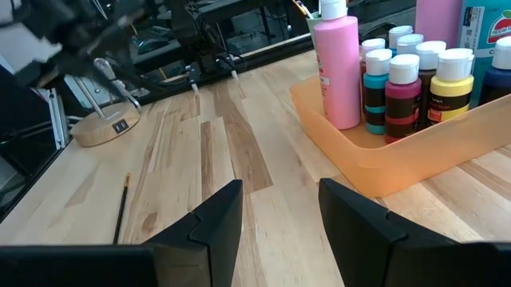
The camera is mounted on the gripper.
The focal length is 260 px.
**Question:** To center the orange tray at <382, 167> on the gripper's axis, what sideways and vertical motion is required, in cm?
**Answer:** 9.4cm right; 4.1cm down.

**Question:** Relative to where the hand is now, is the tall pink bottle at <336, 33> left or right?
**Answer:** Right.

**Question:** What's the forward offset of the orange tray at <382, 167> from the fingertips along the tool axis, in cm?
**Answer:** 10.5cm.

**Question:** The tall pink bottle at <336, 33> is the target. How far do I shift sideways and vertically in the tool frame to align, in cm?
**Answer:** 7.3cm right; 7.1cm up.

